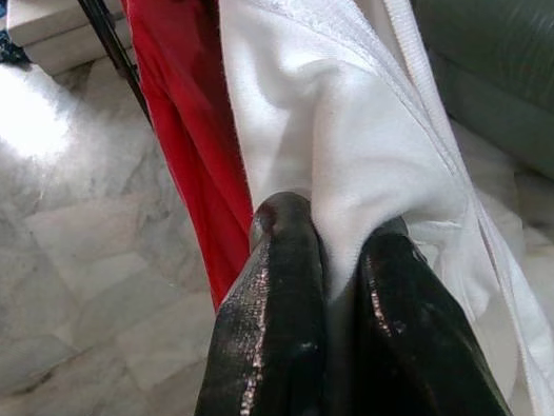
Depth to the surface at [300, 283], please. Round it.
6 centimeters or so.

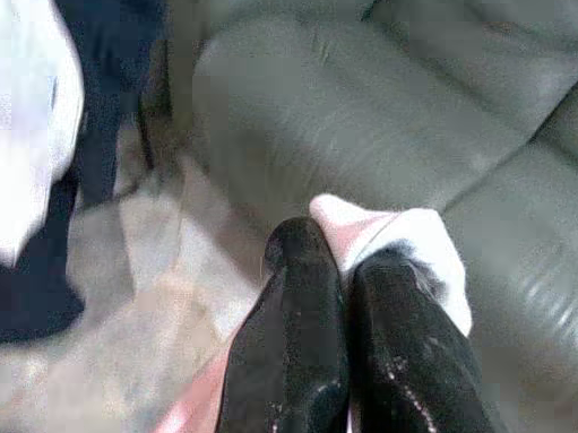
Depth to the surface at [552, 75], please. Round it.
99 centimeters or so.

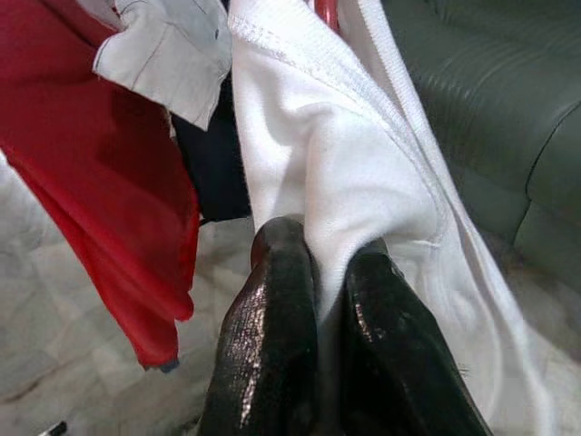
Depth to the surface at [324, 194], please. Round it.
8 centimeters or so.

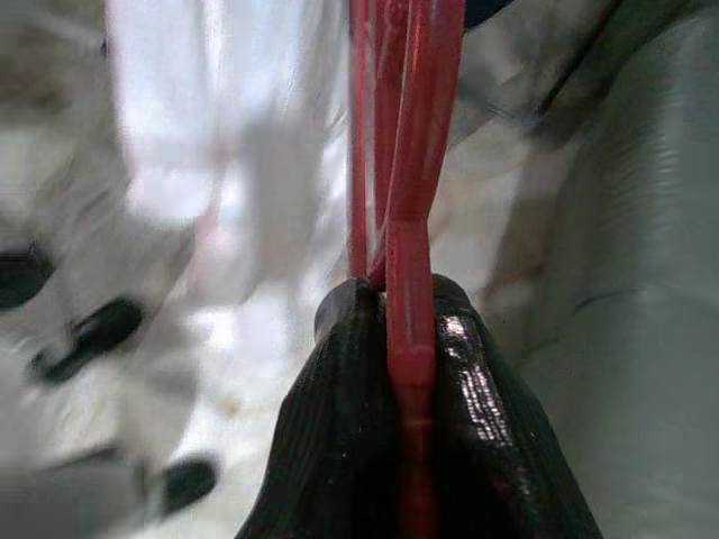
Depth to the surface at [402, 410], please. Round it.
6 centimeters or so.

